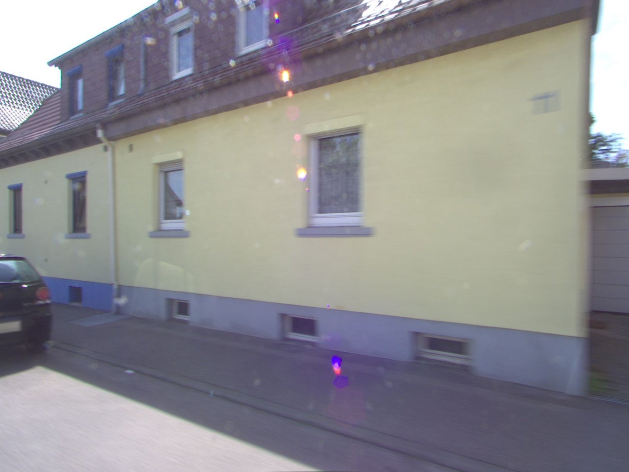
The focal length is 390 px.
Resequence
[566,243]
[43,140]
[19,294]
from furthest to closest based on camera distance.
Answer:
[43,140]
[19,294]
[566,243]

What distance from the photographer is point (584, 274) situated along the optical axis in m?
3.63

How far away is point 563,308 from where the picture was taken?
3722 millimetres

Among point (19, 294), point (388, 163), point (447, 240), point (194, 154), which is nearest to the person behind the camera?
point (447, 240)

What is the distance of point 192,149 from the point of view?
6776 mm

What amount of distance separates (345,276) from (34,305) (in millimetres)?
4267

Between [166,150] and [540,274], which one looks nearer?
[540,274]

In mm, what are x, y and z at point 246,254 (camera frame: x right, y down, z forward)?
(-1068, 281, 6043)

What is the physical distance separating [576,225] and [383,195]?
6.61 ft

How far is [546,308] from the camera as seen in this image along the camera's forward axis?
3.79 m

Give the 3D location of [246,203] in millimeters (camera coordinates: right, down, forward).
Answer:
(-1067, -481, 6045)

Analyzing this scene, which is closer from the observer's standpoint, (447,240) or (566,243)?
(566,243)

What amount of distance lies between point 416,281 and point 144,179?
5647 millimetres

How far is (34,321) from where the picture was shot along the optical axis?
5.13 metres

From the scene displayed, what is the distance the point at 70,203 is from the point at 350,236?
7.67 metres

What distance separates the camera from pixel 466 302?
4.22 meters

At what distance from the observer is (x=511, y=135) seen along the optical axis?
158 inches

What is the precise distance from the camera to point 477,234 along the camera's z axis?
418cm

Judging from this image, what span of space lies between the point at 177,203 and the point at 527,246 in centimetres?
592

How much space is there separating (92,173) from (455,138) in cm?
784

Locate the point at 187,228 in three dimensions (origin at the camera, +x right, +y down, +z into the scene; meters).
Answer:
(-2.24, -0.13, 6.80)

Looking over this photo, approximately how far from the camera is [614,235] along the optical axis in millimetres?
7257

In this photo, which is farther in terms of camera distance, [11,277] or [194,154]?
[194,154]
